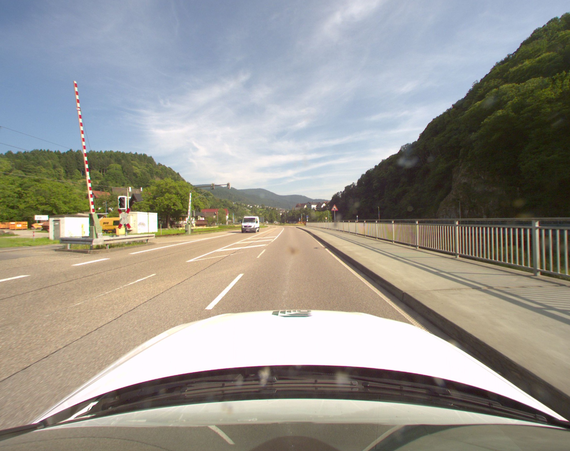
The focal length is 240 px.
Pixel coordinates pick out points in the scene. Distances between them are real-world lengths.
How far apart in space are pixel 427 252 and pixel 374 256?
211 centimetres

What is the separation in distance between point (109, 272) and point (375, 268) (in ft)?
26.0

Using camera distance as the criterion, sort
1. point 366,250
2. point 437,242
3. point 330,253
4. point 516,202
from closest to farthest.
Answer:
point 437,242, point 366,250, point 330,253, point 516,202

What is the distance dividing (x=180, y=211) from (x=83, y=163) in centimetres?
4809

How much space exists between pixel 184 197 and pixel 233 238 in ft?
123

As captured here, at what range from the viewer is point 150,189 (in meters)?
55.6

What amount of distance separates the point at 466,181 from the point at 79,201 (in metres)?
115

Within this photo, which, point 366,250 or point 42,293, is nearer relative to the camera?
point 42,293

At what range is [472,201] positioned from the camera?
72730 millimetres

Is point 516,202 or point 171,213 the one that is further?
point 516,202

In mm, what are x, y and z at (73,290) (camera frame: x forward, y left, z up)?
(5580, 4829, -1462)

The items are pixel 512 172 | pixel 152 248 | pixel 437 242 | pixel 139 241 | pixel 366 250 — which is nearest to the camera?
pixel 437 242

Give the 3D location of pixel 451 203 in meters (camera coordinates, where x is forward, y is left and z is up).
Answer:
(76.40, -53.85, 7.00)

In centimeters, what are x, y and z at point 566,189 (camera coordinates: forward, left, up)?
(5732, -6867, 861)

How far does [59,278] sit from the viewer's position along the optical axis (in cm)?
671

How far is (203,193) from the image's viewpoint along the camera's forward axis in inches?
1717

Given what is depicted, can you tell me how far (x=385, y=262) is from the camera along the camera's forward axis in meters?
7.35

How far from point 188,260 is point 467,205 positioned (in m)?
87.5

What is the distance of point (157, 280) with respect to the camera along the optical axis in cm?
639

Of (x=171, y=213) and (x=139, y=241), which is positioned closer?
(x=139, y=241)

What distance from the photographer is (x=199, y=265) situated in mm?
8531

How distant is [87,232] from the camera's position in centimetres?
2657

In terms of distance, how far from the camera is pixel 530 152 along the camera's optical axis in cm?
5547
